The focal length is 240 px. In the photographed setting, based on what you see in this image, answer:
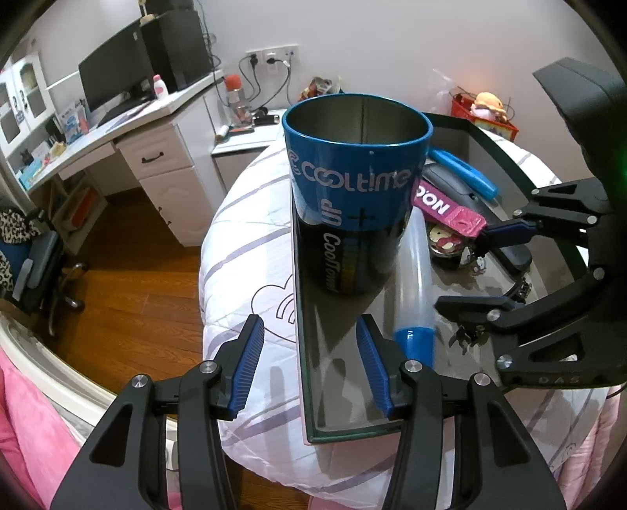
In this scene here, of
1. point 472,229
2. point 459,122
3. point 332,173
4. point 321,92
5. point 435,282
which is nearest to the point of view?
point 332,173

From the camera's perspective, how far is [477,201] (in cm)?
18.8

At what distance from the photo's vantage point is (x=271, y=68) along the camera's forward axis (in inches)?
34.31

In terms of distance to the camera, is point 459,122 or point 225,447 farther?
point 459,122

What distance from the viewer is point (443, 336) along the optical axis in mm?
141

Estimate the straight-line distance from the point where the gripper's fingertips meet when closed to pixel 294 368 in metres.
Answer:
0.036

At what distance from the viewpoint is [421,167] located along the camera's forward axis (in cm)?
9.2

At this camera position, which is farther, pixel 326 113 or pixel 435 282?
pixel 435 282

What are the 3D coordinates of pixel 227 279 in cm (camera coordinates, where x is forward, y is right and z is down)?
(18.3, -6.4, 1.7)

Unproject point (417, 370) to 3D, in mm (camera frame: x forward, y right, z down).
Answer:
(73, 39, 40)

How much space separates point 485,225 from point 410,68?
113.8cm

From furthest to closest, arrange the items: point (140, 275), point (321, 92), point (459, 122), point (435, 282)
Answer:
point (140, 275) > point (321, 92) > point (459, 122) > point (435, 282)

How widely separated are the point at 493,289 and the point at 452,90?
1242mm

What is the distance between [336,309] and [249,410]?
0.296 feet

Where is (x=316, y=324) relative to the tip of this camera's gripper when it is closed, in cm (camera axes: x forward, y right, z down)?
(2.6, 0.6, 1.0)

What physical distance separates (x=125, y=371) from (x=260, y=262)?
1102 millimetres

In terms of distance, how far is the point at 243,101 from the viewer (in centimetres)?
89.9

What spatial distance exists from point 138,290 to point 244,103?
3.439 ft

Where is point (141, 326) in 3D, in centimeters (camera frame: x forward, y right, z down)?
(89.6, -77.3, 32.1)

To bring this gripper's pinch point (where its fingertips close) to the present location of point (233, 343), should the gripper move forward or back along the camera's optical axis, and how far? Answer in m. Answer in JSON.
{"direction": "back", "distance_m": 0.039}

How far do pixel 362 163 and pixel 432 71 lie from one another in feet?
4.090

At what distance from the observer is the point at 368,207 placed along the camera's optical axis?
99 millimetres

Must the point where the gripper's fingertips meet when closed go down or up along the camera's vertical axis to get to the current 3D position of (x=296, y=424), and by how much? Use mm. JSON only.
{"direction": "down", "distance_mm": 64}

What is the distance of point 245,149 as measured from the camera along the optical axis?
86.8 centimetres

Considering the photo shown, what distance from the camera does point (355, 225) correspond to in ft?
0.354

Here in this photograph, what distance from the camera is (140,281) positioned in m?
1.048

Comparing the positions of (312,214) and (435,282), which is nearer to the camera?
(312,214)
